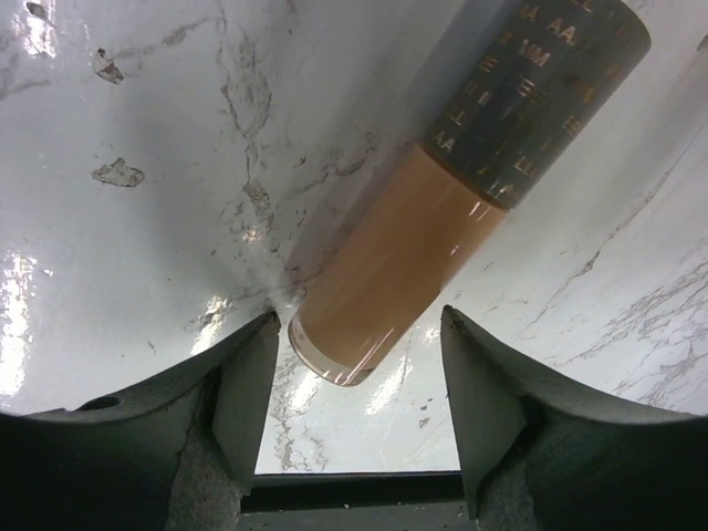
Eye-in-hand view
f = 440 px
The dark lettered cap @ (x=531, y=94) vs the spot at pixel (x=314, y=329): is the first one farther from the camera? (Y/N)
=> N
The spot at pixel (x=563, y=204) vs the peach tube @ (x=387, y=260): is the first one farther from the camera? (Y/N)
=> Y
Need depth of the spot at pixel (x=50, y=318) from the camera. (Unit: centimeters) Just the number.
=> 12.6
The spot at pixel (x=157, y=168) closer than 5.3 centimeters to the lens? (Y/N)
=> N
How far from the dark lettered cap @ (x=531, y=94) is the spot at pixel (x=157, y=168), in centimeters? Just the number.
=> 9.4
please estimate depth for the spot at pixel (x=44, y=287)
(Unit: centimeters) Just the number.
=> 12.0
